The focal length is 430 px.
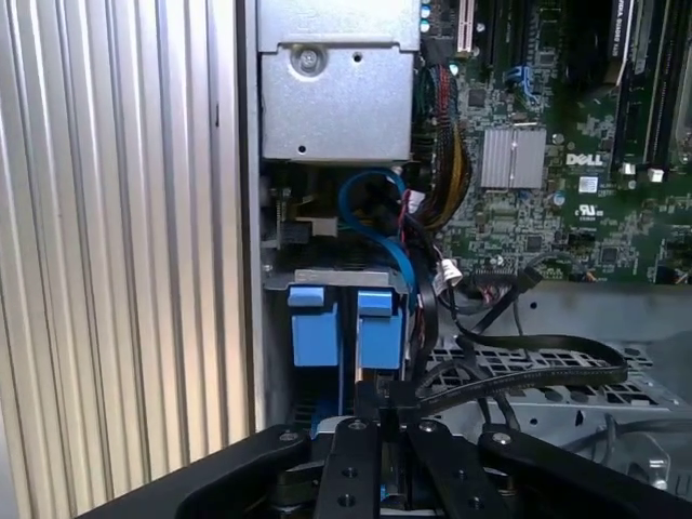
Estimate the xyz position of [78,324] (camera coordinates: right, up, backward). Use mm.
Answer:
(-239, -54, -377)

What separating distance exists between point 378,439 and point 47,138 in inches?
14.97

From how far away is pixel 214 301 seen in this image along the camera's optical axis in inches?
14.58

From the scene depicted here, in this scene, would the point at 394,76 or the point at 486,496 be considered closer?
the point at 486,496

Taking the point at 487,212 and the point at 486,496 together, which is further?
the point at 487,212

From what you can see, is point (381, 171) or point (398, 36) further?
point (381, 171)

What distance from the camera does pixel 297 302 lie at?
19.8cm

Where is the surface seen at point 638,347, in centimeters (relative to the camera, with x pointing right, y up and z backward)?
(24.2, -6.9, -35.1)

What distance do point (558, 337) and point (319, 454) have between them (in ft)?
0.876

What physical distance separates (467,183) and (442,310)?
13.1cm

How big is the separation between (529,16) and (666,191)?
0.534 ft

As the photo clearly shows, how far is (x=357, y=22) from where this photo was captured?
0.169m

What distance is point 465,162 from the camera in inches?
9.70

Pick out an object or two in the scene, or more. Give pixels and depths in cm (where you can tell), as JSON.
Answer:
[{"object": "flat black disk wire", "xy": [530, 373]}, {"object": "blue cable", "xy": [345, 201]}, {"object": "grey drive cage", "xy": [324, 278], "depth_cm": 20.1}]

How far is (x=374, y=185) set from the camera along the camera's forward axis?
26.5cm

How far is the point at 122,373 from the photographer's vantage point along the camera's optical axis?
385mm

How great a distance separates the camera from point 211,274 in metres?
0.365

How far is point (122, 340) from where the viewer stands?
378 millimetres
